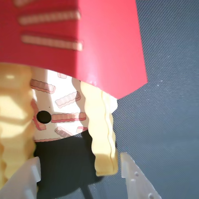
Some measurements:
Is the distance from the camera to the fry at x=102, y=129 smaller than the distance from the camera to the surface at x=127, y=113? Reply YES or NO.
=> YES
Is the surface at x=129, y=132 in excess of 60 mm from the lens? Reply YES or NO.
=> YES
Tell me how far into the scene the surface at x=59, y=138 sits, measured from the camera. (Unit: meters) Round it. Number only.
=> 0.13
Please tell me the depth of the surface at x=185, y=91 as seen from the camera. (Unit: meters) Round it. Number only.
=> 0.13
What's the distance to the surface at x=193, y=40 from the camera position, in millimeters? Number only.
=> 119
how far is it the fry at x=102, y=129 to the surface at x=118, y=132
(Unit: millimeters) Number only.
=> 28
